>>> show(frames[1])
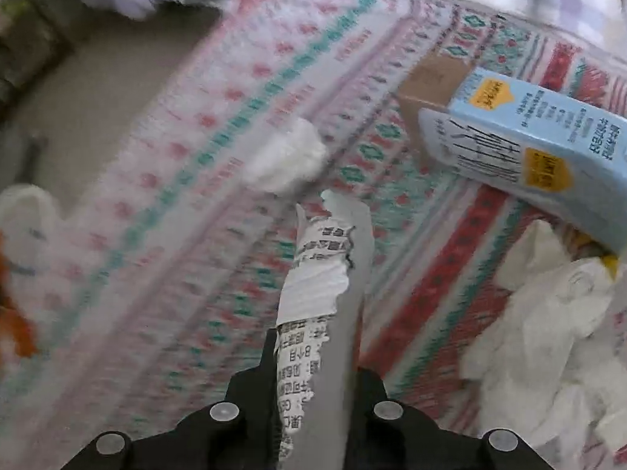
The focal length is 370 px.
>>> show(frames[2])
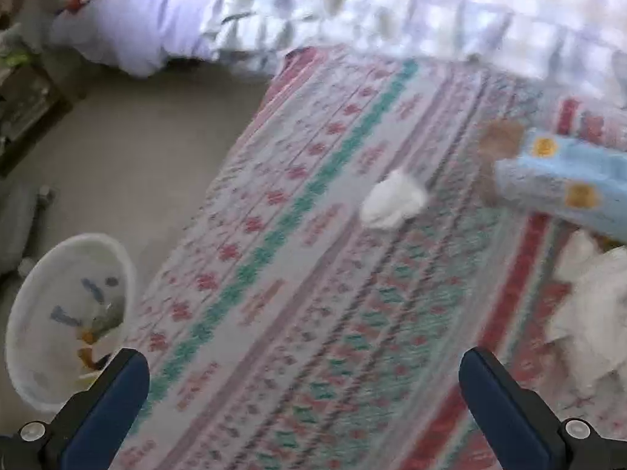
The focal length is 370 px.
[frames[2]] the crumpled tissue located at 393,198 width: 48 mm
